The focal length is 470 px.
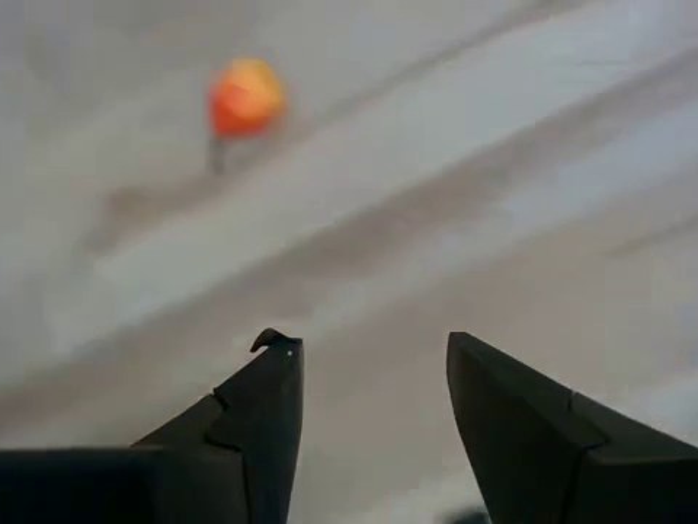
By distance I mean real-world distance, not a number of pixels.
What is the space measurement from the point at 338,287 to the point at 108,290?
0.12 meters

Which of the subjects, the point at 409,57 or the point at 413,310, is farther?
the point at 413,310

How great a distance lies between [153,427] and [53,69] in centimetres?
18.7

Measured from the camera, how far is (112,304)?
23.6cm

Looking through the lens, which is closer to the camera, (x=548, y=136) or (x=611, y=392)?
(x=548, y=136)

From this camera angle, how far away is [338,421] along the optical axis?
24.5cm

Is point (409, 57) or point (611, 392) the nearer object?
point (409, 57)

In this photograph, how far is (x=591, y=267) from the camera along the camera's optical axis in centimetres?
22.8

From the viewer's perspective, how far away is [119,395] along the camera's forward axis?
245 millimetres

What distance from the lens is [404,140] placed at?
0.720 ft

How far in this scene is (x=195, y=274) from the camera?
233mm

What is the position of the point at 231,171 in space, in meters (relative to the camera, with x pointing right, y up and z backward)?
(-0.056, 0.043, -0.223)

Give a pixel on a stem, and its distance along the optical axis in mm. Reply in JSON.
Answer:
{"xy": [217, 153], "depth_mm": 222}

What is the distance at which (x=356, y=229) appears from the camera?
22.7 centimetres

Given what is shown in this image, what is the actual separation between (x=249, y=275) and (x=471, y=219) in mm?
111

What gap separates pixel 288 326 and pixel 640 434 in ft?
0.61

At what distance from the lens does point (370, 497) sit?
9.95 inches

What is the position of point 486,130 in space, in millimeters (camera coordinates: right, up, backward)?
(62, 60, -218)
